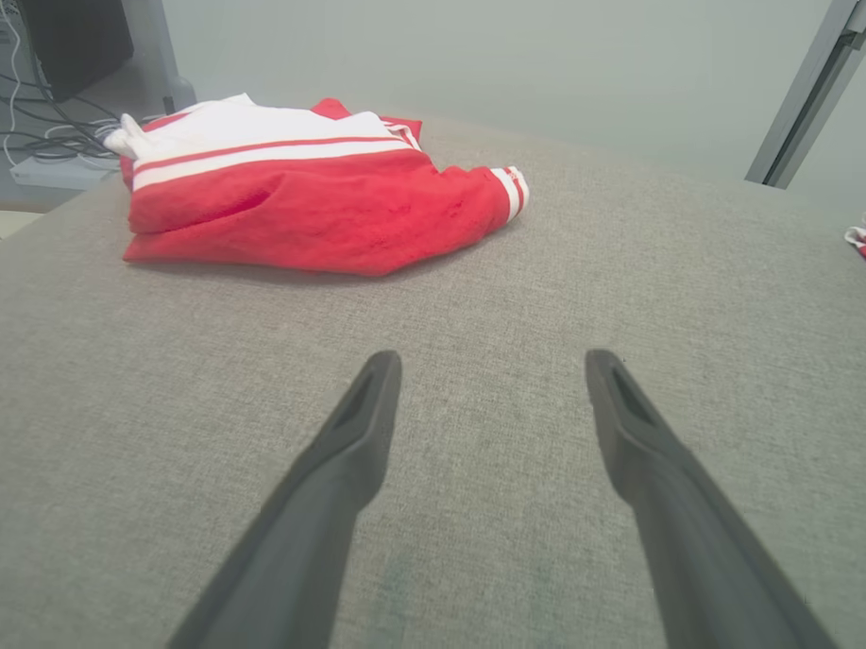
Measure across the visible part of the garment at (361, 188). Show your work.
Actual size ≈ 19.5 cm
Edges: (125, 174), (528, 198)
Apparent size = √((528 − 125)² + (198 − 174)²) = 404 px
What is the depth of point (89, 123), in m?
1.107
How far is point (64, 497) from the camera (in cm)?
14.7
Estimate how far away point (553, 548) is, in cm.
15.2
